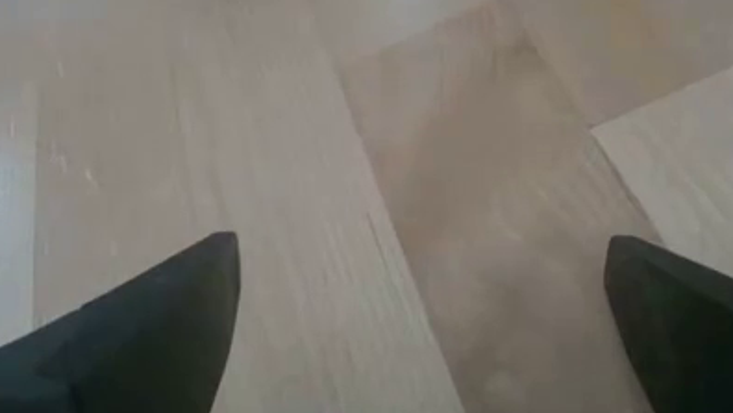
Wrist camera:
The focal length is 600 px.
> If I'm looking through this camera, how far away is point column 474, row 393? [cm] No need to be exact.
11 cm
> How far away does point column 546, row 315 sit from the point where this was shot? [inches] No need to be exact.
5 in
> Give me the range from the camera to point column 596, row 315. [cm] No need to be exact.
11 cm
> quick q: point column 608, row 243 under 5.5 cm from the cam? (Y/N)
N
